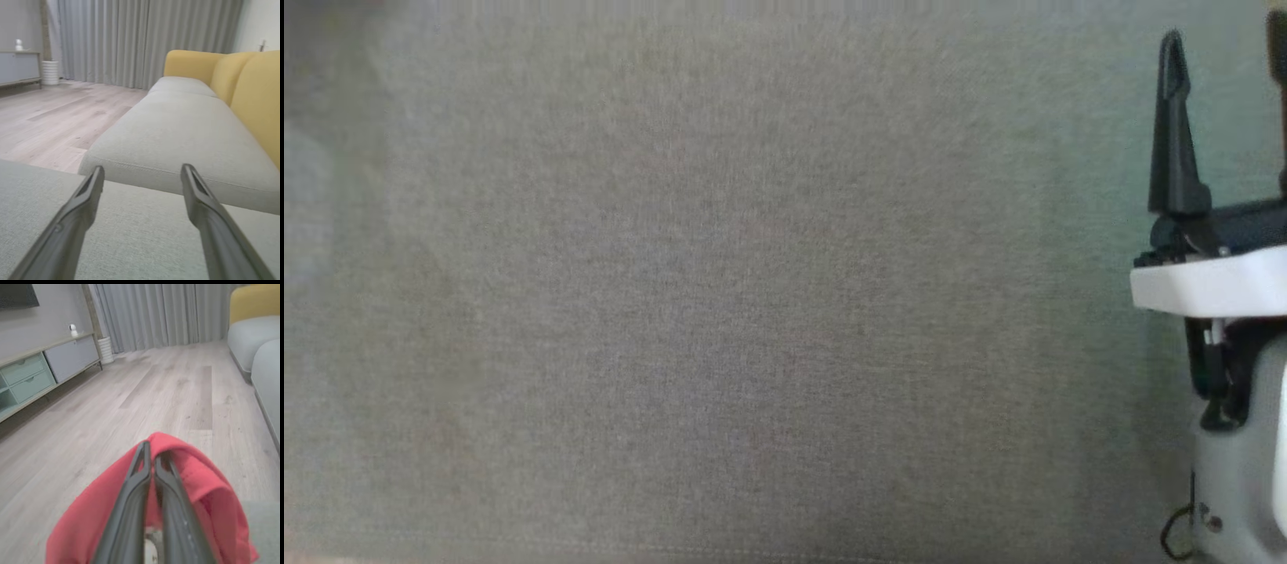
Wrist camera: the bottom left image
- the point at (96, 351) distance from the point at (37, 320) (meters): 0.74
- the point at (263, 489) distance from the point at (56, 369) (meters): 1.98
- the point at (158, 325) distance from the point at (33, 355) (meters): 2.25
- closest to lens, the point at (158, 325) or the point at (33, 355): point at (33, 355)
- distance from camera to the point at (56, 369) (meters): 1.95
- camera range to the point at (37, 320) (meters): 2.18
- closer: the point at (96, 351) or the point at (1, 412): point at (1, 412)
